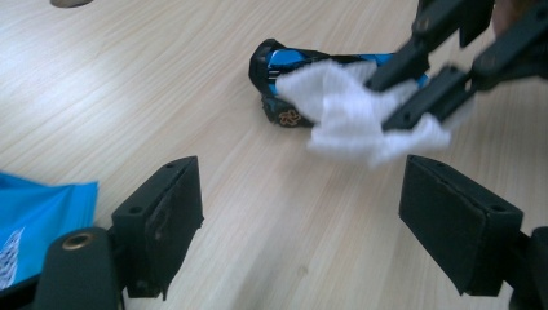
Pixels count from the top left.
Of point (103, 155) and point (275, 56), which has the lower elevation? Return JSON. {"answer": "point (103, 155)"}
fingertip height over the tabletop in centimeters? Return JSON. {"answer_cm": 6.9}
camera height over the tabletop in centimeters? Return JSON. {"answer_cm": 16.5}
